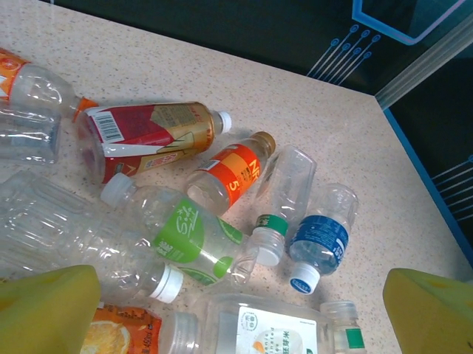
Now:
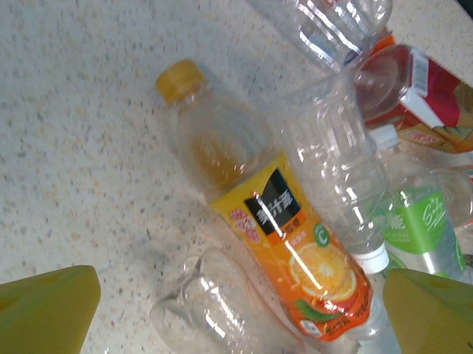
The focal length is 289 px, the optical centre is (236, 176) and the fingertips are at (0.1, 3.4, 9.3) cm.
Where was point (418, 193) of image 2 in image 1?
[165, 214]
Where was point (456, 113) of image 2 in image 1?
[164, 132]
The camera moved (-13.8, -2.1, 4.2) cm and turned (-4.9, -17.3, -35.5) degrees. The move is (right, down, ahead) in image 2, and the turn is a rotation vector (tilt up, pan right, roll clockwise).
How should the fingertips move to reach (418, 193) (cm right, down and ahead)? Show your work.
In image 1: (165, 214)
Lens distortion: small
Without the rotation = (165, 214) rotated by (4.9, 17.3, 35.5) degrees = (247, 169)
Parallax in x = 247 - 418 = -171 px
Pixels from centre = 247 - 236 = 11 px
Depth = (focal length * move right - pixels from centre * move ahead) / parallax = (289 * (-13.8) - 11 * 4.2) / (-171) = (-3988.2 - 46.2) / (-171) = -4034.4 / (-171) = 23.6 cm
Right of the camera ~ 15.1 cm
Down from the camera ~ 1.4 cm
From the fingertips = (right, down, depth) - fingertips = (15.1, 1.4, 23.6) - (0.1, 3.4, 9.3) = (15.0, -2.0, 14.3) cm
Between the fingers? no
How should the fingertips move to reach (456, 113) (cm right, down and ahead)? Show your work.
In image 1: (164, 132)
Lens distortion: small
Without the rotation = (164, 132) rotated by (4.9, 17.3, 35.5) degrees = (293, 101)
Parallax in x = 293 - 456 = -163 px
Pixels from centre = 293 - 236 = 57 px
Depth = (focal length * move right - pixels from centre * move ahead) / parallax = (289 * (-13.8) - 57 * 4.2) / (-163) = (-3988.2 - 239.4) / (-163) = -4227.6 / (-163) = 25.9 cm
Right of the camera ~ 20.0 cm
Down from the camera ~ -5.7 cm
From the fingertips = (right, down, depth) - fingertips = (20.0, -5.7, 25.9) - (0.1, 3.4, 9.3) = (19.9, -9.1, 16.6) cm
Between the fingers? no
